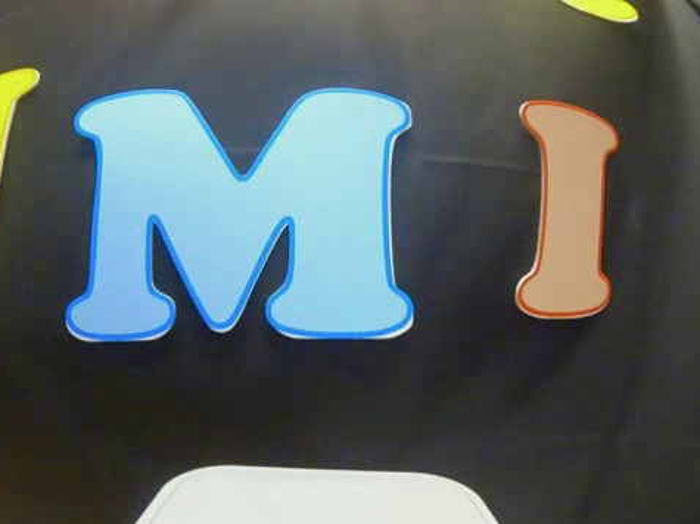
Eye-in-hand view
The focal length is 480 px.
camera to the spot at pixel (498,467) distance pls
Report lengths in cm. Digits only.
Answer: 50
Does the gap between the lens and the spot at pixel (105,217) exceed 75 centimeters? (yes/no)
Answer: no
Along the viewing direction, how far away is the spot at pixel (604,167) in cm? Digits only.
Answer: 52
How far is it from the spot at pixel (498,467) over to the spot at pixel (604,167) in cm? Digits only.
Answer: 44
distance camera the spot at pixel (243,146)
Report lengths in cm. Digits only.
Answer: 45
